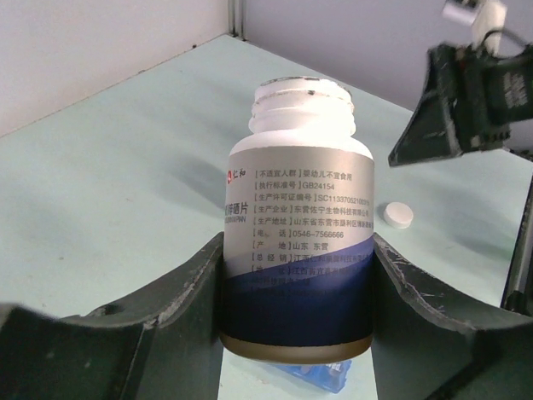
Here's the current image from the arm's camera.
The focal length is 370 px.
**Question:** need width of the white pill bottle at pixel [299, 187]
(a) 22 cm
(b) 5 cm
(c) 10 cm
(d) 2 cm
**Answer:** (b)

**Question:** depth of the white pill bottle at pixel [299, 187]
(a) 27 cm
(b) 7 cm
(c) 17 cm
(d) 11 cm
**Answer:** (d)

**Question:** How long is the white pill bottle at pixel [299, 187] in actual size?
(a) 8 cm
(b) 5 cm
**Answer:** (a)

